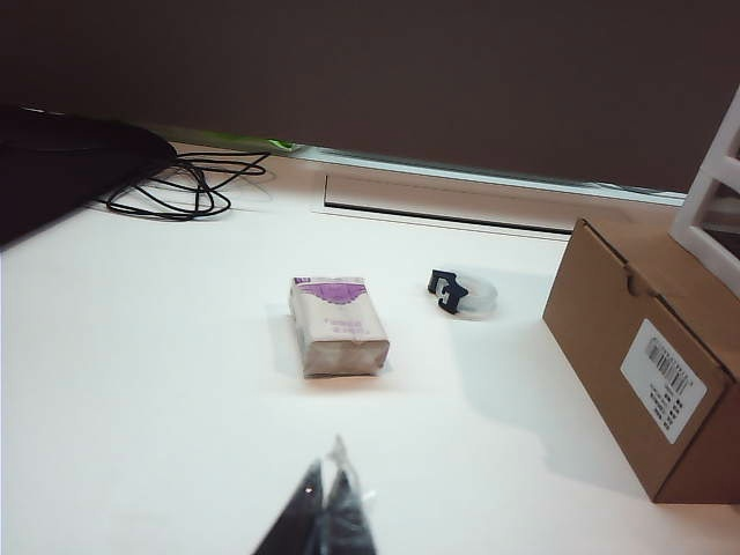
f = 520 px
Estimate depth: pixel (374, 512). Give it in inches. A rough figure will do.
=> Its depth is about 10 inches.
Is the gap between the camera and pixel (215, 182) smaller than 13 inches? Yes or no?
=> no
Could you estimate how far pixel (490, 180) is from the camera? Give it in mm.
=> About 704 millimeters from the camera.
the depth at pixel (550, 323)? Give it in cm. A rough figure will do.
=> It's about 42 centimeters away.
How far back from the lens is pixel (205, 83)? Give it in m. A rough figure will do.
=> Roughly 0.64 meters.
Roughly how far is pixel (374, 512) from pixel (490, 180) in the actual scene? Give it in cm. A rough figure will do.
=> About 53 centimeters apart.
